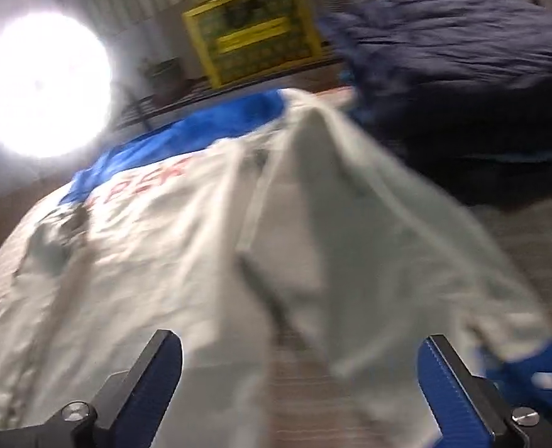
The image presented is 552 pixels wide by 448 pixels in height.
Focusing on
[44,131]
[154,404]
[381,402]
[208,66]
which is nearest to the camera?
[154,404]

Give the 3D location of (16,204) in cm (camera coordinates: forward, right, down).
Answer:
(180.8, -145.1, -11.3)

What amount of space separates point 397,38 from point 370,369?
333mm

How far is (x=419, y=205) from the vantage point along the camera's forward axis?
0.943 feet

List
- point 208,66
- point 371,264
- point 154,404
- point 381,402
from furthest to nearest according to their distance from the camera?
point 208,66
point 371,264
point 381,402
point 154,404

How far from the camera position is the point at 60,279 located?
0.455 meters

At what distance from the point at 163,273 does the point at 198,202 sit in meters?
0.110

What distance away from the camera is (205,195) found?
0.465 m

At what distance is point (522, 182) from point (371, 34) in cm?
23.2

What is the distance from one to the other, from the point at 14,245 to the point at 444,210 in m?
0.782

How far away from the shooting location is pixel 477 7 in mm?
407

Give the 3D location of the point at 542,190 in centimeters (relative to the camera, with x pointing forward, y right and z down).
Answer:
(28.8, 23.9, -3.1)

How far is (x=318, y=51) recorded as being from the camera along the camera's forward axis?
1.031 m

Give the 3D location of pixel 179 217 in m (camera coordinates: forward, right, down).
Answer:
(0.453, -0.115, -0.008)

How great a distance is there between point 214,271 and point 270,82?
0.872 metres

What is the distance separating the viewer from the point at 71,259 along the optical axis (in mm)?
463

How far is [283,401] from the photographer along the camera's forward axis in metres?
0.241

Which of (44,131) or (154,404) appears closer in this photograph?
(154,404)

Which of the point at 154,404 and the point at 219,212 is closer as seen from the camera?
the point at 154,404

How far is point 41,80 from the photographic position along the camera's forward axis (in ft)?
2.433

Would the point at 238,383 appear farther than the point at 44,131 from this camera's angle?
No

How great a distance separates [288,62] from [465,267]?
947mm

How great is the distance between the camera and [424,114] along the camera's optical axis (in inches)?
10.91
